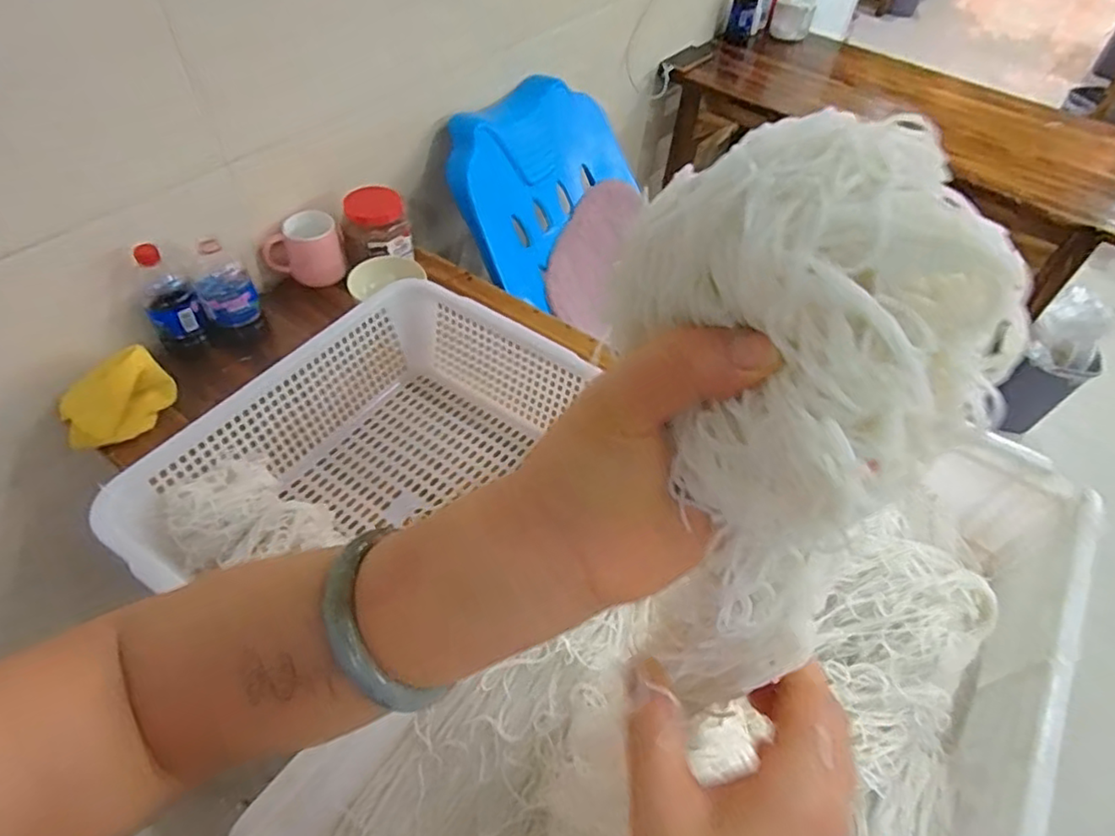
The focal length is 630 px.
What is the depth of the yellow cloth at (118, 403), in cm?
80.4
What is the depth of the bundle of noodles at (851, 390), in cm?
21.6
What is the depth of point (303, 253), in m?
0.98
